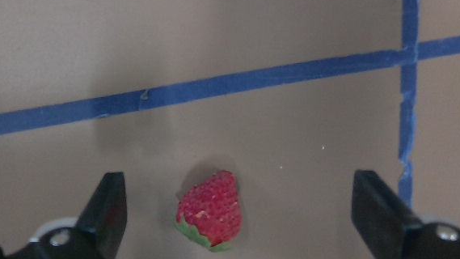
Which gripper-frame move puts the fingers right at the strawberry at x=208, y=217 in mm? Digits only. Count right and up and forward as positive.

[-12, -19, 5]

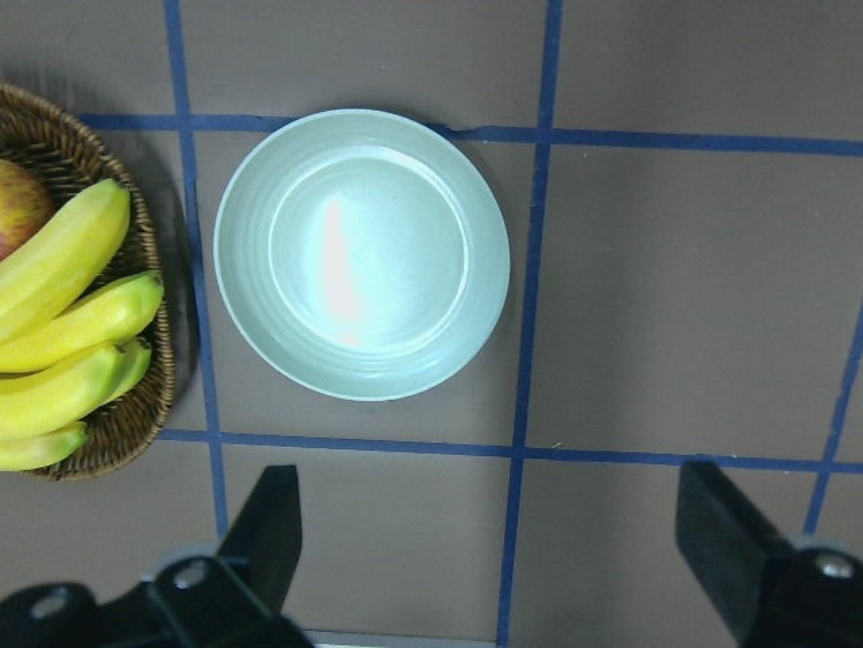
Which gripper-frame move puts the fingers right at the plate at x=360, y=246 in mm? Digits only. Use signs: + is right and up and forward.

[-74, 33, 286]

